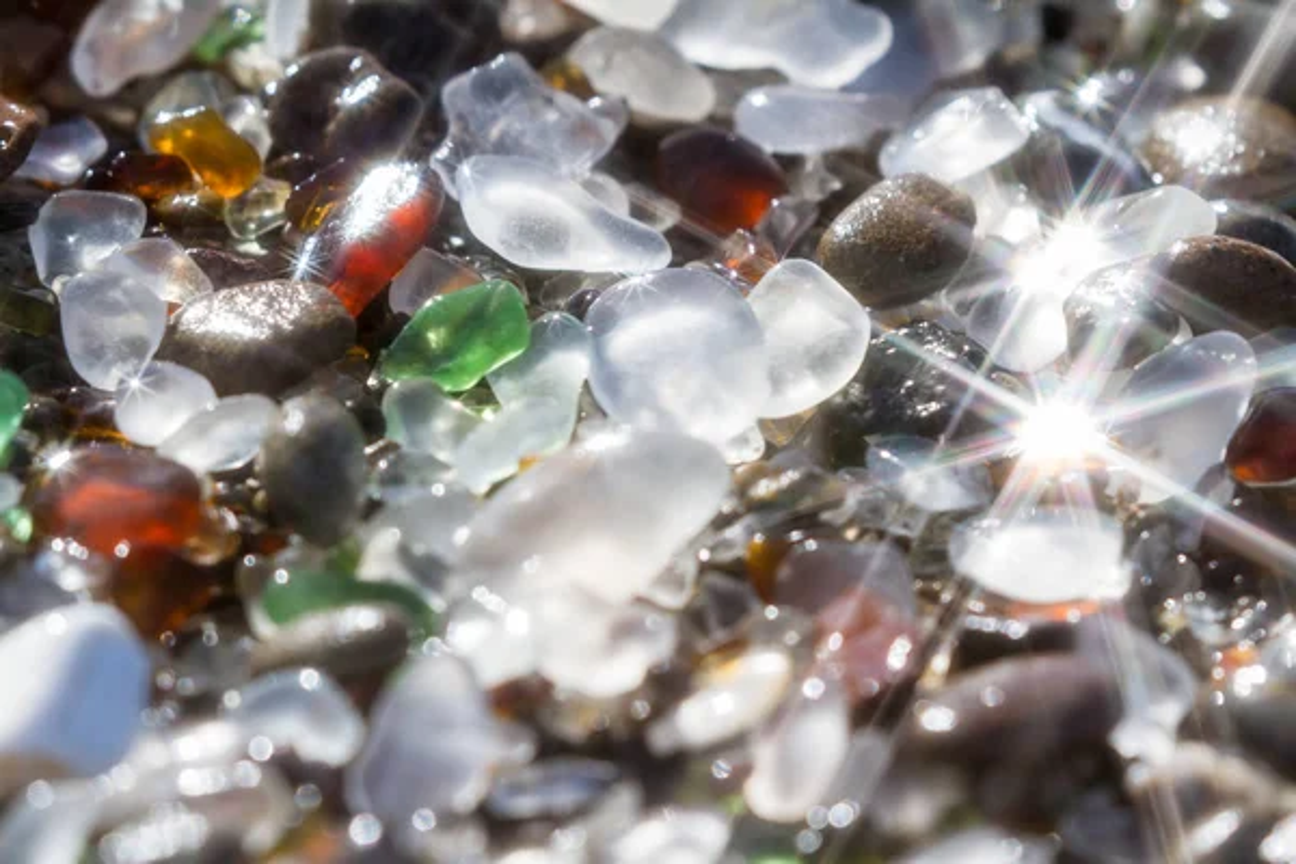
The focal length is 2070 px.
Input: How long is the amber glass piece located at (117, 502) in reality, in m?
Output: 0.011 m.
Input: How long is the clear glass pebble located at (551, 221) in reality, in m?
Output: 0.016 m.
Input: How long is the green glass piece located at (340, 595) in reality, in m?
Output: 0.011 m.
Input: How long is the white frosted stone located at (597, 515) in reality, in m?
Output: 0.017 m.
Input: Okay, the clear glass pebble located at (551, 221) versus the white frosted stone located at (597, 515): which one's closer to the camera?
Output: The white frosted stone.
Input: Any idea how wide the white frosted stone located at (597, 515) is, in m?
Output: 0.010 m.
